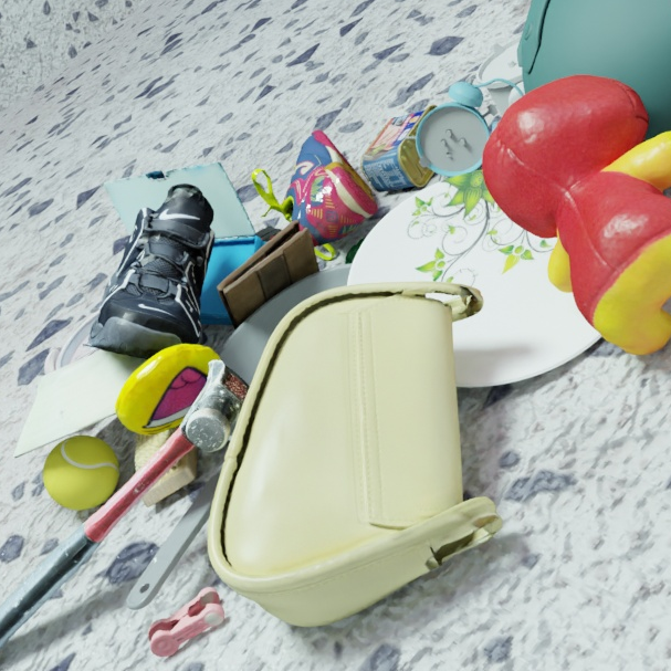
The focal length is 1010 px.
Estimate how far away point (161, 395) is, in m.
0.802
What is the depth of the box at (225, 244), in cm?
109.7
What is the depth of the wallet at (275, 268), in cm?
95.5
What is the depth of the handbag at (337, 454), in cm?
68.3
